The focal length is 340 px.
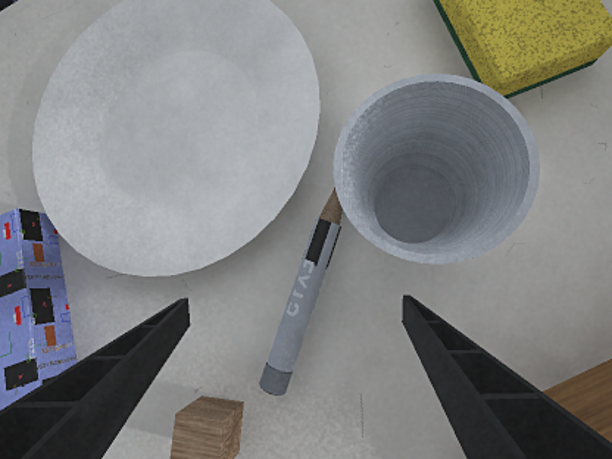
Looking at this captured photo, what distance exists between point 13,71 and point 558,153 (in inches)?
15.14

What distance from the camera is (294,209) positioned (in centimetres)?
20.6

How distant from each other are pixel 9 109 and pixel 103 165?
0.350ft

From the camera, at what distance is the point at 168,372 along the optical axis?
21.0 centimetres

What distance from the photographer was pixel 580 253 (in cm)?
17.0

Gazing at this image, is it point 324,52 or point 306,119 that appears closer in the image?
point 306,119

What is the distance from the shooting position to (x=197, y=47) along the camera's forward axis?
0.756 feet

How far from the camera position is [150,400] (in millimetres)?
210

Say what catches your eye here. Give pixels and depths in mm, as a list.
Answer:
- plate (175, 128): 226 mm
- cup (436, 168): 177 mm
- sponge (517, 8): 166 mm
- marker (302, 299): 183 mm
- box (2, 317): 208 mm
- cube (206, 437): 174 mm

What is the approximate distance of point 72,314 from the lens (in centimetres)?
22.9

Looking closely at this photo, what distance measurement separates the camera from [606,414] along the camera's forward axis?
0.130 m

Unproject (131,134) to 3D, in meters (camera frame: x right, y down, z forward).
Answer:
(-0.118, -0.065, 0.233)

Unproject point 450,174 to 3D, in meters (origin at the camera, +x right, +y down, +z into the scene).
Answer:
(0.075, -0.029, 0.170)

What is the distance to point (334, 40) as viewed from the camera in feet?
0.703

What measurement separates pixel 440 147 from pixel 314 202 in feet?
0.256

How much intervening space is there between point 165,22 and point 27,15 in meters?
0.138
